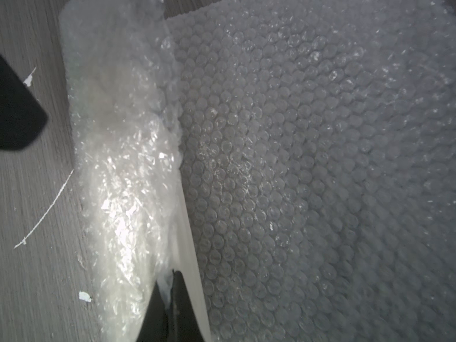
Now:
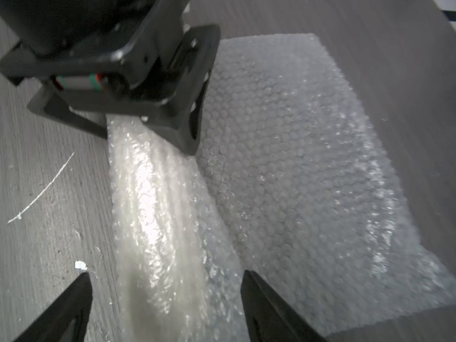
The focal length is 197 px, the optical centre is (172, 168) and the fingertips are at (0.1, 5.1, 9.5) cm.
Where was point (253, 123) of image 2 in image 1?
[292, 110]
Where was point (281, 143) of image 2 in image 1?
[335, 134]
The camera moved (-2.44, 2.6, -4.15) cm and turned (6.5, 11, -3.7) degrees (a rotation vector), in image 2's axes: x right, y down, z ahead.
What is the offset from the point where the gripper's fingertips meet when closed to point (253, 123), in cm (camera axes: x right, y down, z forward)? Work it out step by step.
In image 1: (292, 110)
Lens distortion: small
Corrected for the turn = (292, 110) rotated by (-6.5, -11, 3.7) degrees = (245, 143)
Parallax in y = 143 - 123 = 20 px
Pixels from centre = 143 - 168 = -25 px
Depth = (focal length * move down - pixels from centre * move ahead) / parallax = (197 * 2.6 - (-25) * (-4.15)) / 20 = (512.2 - 103.75) / 20 = 408.45 / 20 = 20.4 cm
Right of the camera ≈ 8.4 cm
Down from the camera ≈ -4.3 cm
From the fingertips = (right, down, depth) - fingertips = (8.4, -4.3, 20.4) - (0.1, 5.1, 9.5) = (8.3, -9.4, 10.9) cm
Between the fingers? no
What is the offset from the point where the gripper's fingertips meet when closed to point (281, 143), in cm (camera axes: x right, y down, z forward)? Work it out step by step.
In image 1: (335, 134)
Lens distortion: small
Corrected for the turn = (335, 134) rotated by (-6.5, -11, 3.7) degrees = (279, 167)
Parallax in y = 167 - 143 = 24 px
Pixels from centre = 167 - 168 = -1 px
Depth = (focal length * move down - pixels from centre * move ahead) / parallax = (197 * 2.6 - (-1) * (-4.15)) / 24 = (512.2 - 4.15) / 24 = 508.05 / 24 = 21.2 cm
Right of the camera ≈ 11.7 cm
Down from the camera ≈ -2.5 cm
From the fingertips = (right, down, depth) - fingertips = (11.7, -2.5, 21.2) - (0.1, 5.1, 9.5) = (11.6, -7.6, 11.7) cm
Between the fingers? no
